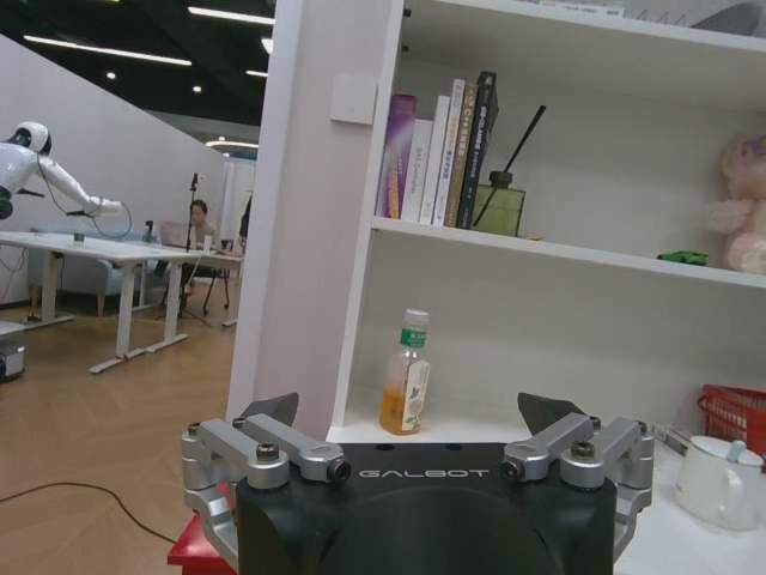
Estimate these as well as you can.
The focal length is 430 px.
Can u tell how long the plastic bottle at x=408, y=371 is
(in m)
I make the plastic bottle at x=408, y=371 about 0.194 m.
I'd like to know the width of the plastic bottle at x=408, y=371. (in m)
Approximately 0.061 m.
